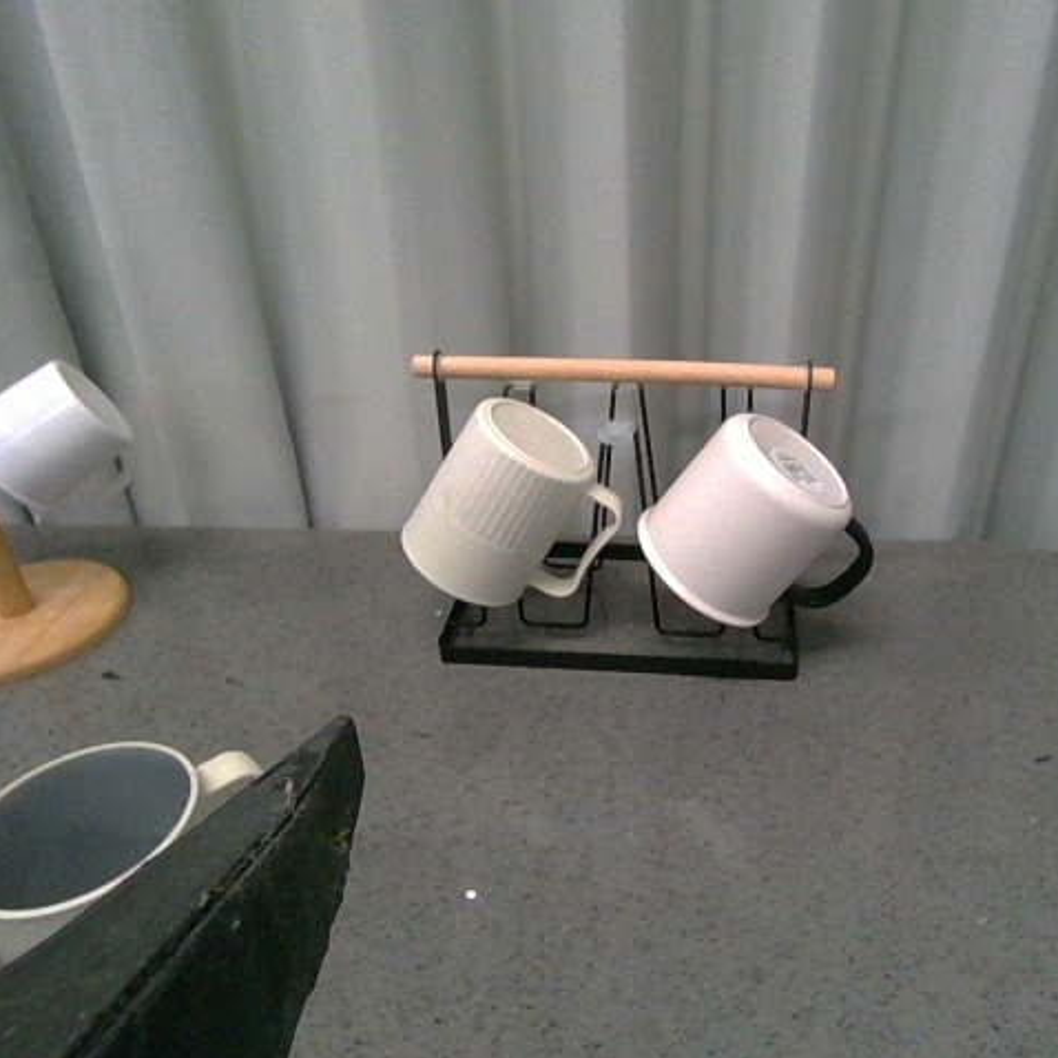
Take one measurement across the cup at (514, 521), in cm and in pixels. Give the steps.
Actual size ≈ 11.6 cm
Edge pixels: (466, 601), (570, 429)
Size in pixels = √((570 - 466)² + (601 - 429)²) = 201 px
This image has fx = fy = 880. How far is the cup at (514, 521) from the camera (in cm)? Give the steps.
Distance from the camera = focal length · actual size / size in pixels = 880 · 11.6 / 201 = 50.8 cm
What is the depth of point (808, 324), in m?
0.620
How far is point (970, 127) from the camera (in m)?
0.554
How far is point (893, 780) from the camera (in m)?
0.470
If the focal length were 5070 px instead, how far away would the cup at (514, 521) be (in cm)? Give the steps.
Distance from the camera = focal length · actual size / size in pixels = 5070 · 11.6 / 201 = 292.6 cm
